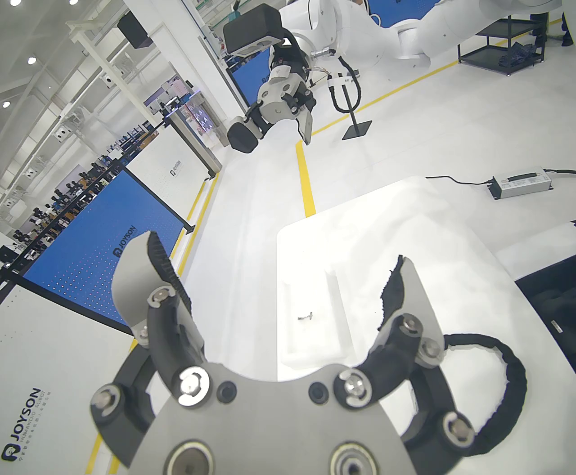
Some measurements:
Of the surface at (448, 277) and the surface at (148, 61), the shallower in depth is the surface at (448, 277).
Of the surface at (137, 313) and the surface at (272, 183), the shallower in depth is the surface at (137, 313).
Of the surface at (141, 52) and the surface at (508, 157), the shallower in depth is the surface at (508, 157).
